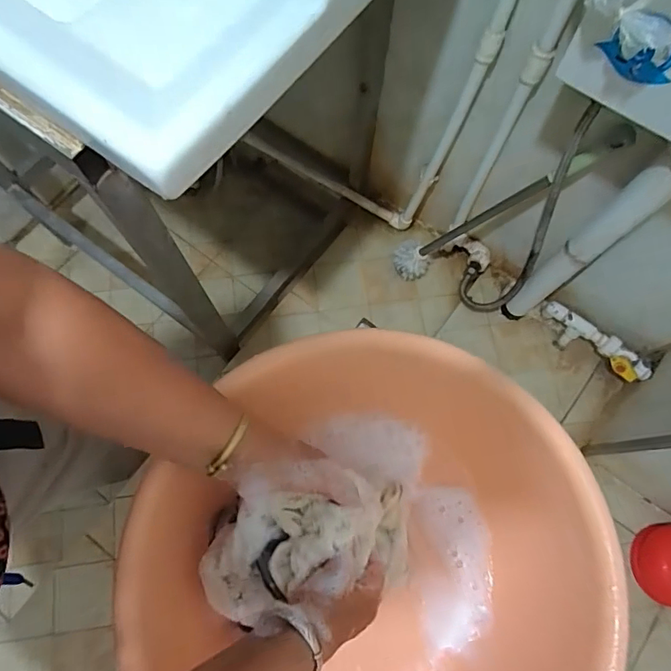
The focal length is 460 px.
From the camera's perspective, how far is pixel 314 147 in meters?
1.019

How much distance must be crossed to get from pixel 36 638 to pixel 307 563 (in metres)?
0.769

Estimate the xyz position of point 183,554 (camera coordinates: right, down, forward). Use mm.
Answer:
(-148, 213, 445)

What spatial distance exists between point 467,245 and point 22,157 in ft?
3.117

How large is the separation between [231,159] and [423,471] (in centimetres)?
98.3

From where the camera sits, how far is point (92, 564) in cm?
84.0

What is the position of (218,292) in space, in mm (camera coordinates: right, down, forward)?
(-304, -112, 1207)

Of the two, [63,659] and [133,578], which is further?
[63,659]

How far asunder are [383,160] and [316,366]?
0.657m

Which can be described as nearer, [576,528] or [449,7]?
[576,528]

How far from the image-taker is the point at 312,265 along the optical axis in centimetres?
99.7

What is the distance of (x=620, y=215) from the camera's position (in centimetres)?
60.6

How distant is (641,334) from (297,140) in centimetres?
79.6

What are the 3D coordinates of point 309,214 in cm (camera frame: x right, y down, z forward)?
(-7.2, -33.4, 128.3)

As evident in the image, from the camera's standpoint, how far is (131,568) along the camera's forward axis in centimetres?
34.0

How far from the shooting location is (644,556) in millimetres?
834

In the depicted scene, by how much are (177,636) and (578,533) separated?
363 mm

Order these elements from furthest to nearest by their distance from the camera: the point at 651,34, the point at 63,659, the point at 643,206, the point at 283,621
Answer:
the point at 63,659 > the point at 643,206 > the point at 651,34 > the point at 283,621

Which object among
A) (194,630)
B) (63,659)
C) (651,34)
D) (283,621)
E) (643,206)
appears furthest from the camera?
(63,659)

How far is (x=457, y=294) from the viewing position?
0.973 m

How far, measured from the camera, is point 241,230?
129.6 cm

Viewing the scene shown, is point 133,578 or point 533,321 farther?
point 533,321

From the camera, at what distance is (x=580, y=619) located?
35.9 centimetres
